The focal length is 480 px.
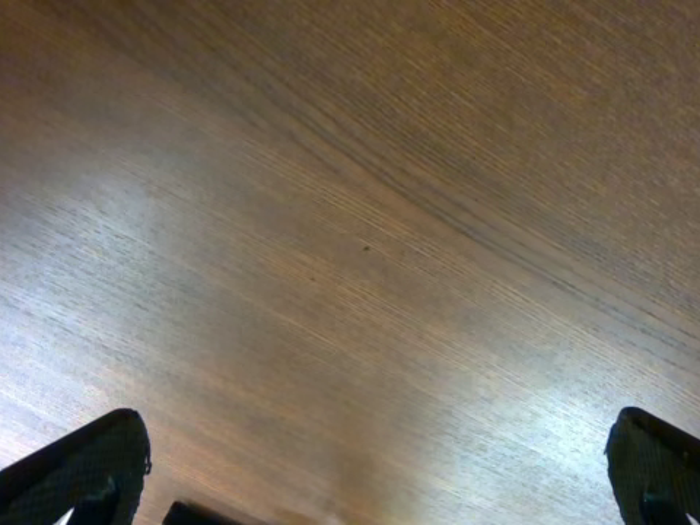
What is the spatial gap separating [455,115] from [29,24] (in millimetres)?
222

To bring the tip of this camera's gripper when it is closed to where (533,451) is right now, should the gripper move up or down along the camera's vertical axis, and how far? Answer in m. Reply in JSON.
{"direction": "down", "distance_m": 0.096}

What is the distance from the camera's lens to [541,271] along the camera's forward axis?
0.26 m

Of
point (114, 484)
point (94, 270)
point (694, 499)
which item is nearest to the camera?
point (694, 499)

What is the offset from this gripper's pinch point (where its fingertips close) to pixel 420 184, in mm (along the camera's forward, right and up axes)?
(156, 32, 75)

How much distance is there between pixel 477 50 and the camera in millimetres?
218

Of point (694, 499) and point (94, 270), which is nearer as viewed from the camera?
point (694, 499)

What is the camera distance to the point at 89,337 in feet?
1.11

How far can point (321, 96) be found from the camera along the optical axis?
0.24 m

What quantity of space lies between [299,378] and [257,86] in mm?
185

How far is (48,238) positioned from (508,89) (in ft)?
0.94

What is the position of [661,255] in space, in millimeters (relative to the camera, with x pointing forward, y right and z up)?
(243, 169, 4)

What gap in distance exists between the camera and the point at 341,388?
320mm

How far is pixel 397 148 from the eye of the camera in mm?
244

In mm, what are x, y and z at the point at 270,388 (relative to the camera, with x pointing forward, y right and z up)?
(331, -54, -87)

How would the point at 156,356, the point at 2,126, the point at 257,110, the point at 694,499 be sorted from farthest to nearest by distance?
the point at 156,356
the point at 2,126
the point at 257,110
the point at 694,499

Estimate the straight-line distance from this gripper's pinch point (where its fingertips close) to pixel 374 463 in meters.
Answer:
0.28

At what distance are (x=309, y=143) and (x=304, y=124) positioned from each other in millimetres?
10

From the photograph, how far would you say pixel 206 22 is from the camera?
236 mm

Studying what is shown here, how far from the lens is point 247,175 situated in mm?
266

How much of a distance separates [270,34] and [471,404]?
0.25 meters

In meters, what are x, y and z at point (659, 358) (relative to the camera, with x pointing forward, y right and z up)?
(0.269, 0.186, -0.057)

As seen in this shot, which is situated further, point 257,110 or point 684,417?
point 684,417

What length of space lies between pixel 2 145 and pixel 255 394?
21.5 centimetres

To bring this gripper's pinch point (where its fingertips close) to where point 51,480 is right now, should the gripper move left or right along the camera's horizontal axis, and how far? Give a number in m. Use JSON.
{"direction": "left", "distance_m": 0.049}

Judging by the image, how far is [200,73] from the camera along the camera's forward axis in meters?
0.25
